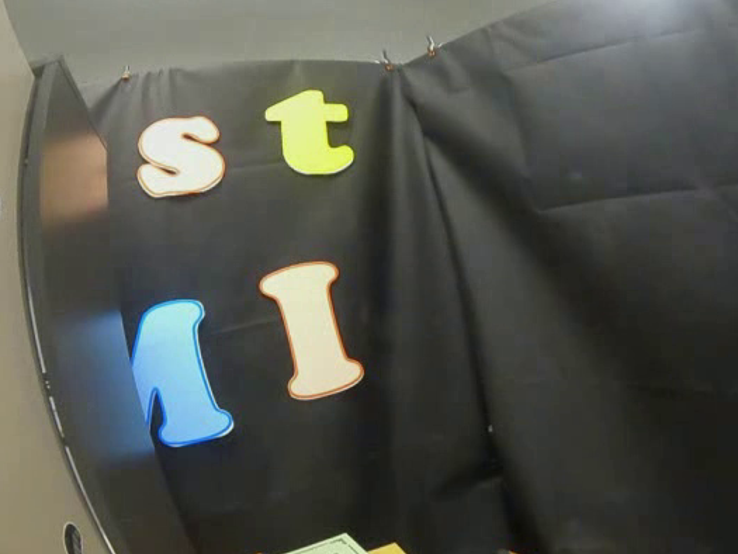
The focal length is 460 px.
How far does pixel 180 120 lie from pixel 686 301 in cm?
51.0

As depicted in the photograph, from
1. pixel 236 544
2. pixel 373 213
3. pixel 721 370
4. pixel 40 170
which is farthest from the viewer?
pixel 373 213

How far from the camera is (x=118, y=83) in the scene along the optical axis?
420 millimetres

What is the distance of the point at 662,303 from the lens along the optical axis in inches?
11.43

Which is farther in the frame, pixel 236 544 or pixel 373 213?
pixel 373 213

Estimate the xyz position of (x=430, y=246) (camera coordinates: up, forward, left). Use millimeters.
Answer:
(37, 461, -63)

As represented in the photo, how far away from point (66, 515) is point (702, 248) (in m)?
0.419

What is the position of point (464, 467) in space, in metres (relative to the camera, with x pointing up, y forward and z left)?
(-0.215, 0.406, -0.098)

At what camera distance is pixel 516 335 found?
1.258ft

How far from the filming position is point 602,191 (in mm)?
336

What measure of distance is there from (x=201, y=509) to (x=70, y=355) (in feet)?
0.904

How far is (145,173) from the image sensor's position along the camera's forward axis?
403 millimetres

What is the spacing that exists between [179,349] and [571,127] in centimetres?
41.6

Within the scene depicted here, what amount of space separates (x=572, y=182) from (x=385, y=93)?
0.290m

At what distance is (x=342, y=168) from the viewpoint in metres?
0.488

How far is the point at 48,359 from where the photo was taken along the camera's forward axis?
0.144m

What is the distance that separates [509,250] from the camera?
0.400m

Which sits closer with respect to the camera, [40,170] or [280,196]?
[40,170]

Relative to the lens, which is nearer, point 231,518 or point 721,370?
point 721,370

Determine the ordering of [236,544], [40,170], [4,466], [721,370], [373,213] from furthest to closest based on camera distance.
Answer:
[373,213], [236,544], [721,370], [40,170], [4,466]

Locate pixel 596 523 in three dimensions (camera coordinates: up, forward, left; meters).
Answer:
(-0.229, 0.293, -0.200)

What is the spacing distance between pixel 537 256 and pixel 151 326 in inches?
13.73

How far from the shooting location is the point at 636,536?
0.265 m
